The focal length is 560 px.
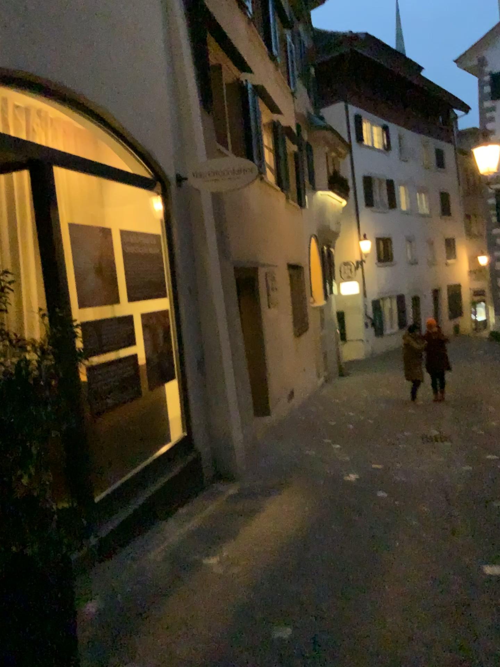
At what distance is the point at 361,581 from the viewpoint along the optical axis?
297cm

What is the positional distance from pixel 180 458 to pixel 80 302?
5.73 feet

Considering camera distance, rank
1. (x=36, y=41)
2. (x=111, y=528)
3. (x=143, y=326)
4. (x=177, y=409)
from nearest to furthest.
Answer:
(x=36, y=41) → (x=111, y=528) → (x=143, y=326) → (x=177, y=409)

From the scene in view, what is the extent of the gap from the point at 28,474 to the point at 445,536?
288cm

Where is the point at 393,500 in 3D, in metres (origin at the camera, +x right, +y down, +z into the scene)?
(1.13, 1.36, 4.33)

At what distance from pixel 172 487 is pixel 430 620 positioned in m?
2.30

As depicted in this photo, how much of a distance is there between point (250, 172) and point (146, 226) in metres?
1.01

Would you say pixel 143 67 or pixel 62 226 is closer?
pixel 62 226

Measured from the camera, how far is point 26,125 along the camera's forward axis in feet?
9.76

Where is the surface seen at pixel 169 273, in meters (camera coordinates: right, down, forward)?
(-0.65, -0.43, 4.56)

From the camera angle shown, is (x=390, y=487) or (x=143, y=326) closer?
(x=143, y=326)

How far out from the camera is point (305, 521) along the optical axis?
390 centimetres

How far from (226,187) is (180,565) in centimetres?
293

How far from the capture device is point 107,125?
3.78 metres

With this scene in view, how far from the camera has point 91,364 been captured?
3.44m

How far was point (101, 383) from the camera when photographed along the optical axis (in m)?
3.53

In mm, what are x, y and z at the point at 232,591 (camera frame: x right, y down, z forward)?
(-88, 1372, 2875)

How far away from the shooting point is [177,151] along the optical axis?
4910 mm

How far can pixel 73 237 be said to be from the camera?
342 centimetres

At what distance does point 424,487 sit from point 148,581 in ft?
8.47

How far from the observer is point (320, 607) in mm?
2703

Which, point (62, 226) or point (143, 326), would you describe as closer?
point (62, 226)

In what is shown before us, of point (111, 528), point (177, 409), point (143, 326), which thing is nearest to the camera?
point (111, 528)
